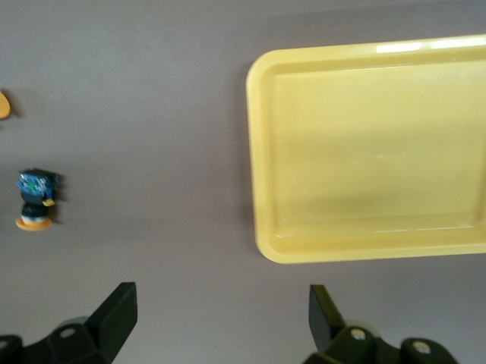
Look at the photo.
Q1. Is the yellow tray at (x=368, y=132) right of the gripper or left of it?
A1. right

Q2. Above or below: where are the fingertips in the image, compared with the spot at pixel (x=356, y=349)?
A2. above

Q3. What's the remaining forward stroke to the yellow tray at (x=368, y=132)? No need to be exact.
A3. 22 cm

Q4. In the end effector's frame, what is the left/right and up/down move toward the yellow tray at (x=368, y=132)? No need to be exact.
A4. right: 17 cm; up: 10 cm

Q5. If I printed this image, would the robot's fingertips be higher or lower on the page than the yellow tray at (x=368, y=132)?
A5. lower

